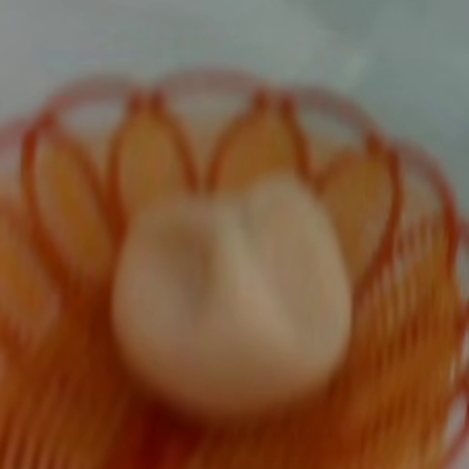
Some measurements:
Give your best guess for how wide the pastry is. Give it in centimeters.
6 centimetres
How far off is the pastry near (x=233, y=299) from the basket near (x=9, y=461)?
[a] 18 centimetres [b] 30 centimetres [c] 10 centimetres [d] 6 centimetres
d
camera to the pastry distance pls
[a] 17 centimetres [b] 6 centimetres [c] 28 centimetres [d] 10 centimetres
c
